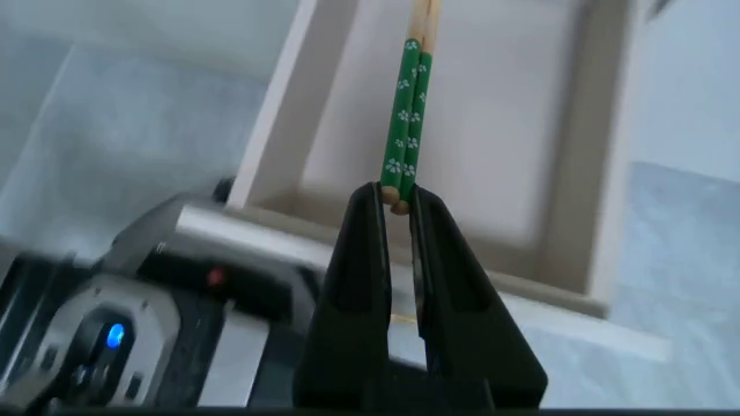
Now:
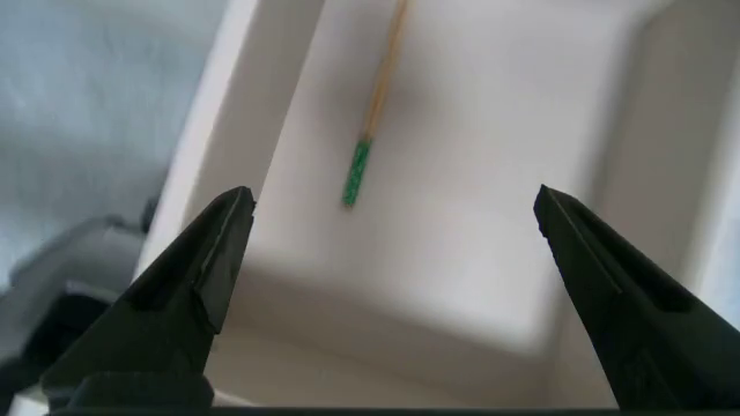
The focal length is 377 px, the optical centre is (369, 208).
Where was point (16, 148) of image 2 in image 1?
[107, 168]
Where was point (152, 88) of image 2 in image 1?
[213, 113]
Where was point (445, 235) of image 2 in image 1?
[453, 167]
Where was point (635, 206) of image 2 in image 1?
[586, 114]
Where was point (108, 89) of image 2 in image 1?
[178, 116]
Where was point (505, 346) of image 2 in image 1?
[508, 245]
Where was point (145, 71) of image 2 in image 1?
[207, 100]
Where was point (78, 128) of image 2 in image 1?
[154, 149]
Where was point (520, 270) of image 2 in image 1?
[515, 189]
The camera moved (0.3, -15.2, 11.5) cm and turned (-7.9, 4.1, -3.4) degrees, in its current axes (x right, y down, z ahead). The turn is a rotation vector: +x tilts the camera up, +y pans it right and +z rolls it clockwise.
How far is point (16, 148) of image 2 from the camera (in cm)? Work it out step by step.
Same point in image 1: (107, 168)
Lens distortion: small
Without the rotation = (107, 168) rotated by (7.9, -4.1, 3.4) degrees = (61, 93)
Disparity in y = 93 - 148 = -55 px
Pixels from centre = 93 - 208 = -115 px
Depth = (focal length × move down - pixels from centre × move ahead) / disparity = (377 × (-15.2) - (-115) × 11.5) / (-55) = (-5730.4 - (-1322.5)) / (-55) = -4407.9 / (-55) = 80.1 cm
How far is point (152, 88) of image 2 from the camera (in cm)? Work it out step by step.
Same point in image 1: (213, 113)
Lens distortion: small
Without the rotation = (213, 113) rotated by (7.9, -4.1, 3.4) degrees = (180, 40)
Disparity in y = 40 - 88 = -48 px
Pixels from centre = 40 - 208 = -168 px
Depth = (focal length × move down - pixels from centre × move ahead) / disparity = (377 × (-15.2) - (-168) × 11.5) / (-48) = (-5730.4 - (-1932)) / (-48) = -3798.4 / (-48) = 79.1 cm
